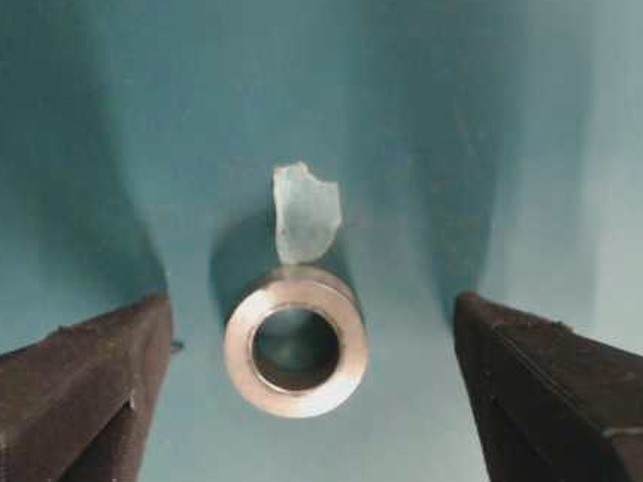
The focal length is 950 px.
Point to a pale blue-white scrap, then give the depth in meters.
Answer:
(303, 214), 0.167 meters

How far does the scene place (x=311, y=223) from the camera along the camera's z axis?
0.550 feet

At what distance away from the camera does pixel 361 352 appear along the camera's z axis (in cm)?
16.1

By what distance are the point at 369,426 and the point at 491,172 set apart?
0.172 feet

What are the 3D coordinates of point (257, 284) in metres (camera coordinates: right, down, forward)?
(-0.011, 0.008, 0.165)

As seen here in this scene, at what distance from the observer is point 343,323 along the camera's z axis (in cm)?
15.9

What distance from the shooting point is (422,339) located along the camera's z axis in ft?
0.571

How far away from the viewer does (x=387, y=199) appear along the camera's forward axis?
0.168 m

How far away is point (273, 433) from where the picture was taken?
178mm

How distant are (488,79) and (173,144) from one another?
5.5 centimetres

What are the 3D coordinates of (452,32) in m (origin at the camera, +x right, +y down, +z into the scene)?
(0.022, -0.035, 0.162)

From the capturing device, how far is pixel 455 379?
176 mm

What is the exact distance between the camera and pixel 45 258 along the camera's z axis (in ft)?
0.557

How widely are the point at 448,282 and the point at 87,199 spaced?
6.6 cm

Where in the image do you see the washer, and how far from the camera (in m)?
(297, 340), 0.172 m

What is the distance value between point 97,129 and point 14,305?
36 millimetres
